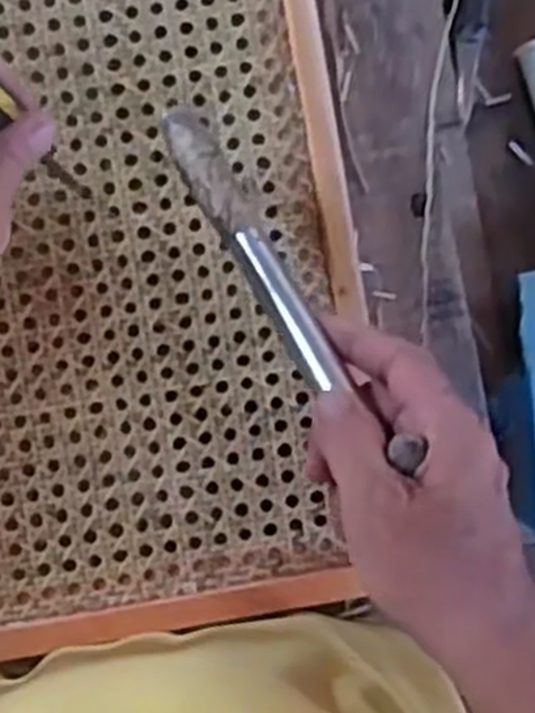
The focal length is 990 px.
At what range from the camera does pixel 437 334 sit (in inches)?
23.28

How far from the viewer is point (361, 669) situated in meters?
0.452

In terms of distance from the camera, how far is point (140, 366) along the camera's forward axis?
549 millimetres

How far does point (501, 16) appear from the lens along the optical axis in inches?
26.89

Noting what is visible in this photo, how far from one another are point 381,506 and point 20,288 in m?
0.257

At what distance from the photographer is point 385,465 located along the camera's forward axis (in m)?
0.391

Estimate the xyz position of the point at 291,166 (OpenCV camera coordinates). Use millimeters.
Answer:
(11, -104, 567)

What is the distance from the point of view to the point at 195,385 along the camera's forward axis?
554 mm

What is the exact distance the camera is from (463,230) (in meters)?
0.656

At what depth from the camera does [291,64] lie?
56.9cm

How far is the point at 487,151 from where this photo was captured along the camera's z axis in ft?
2.242

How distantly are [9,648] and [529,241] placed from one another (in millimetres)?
413

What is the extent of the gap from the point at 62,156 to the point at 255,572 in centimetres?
25.4

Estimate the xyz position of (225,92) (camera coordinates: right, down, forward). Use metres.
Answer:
(-0.025, -0.145, 0.566)

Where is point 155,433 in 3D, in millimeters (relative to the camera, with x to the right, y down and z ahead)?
(-63, 43, 548)

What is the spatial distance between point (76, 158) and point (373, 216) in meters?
0.174

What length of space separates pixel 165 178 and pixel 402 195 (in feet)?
0.455

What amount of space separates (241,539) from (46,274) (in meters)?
0.183
